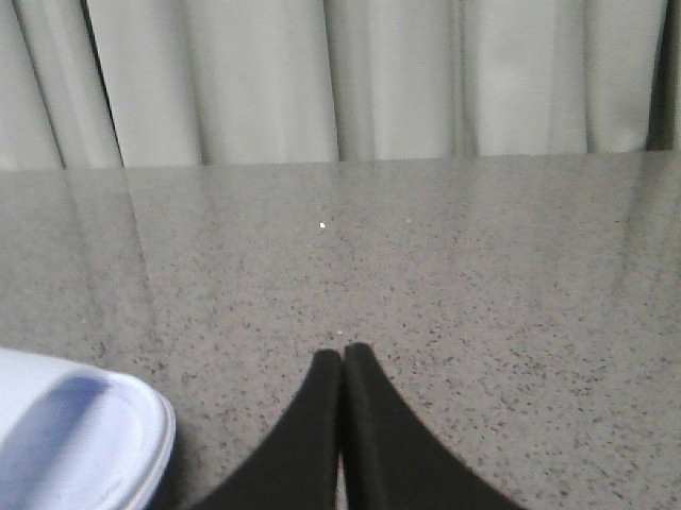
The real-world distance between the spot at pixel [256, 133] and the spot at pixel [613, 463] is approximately 51 cm.
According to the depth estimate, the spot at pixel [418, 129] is 60 cm from the camera.
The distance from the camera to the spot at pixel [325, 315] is 31 cm.
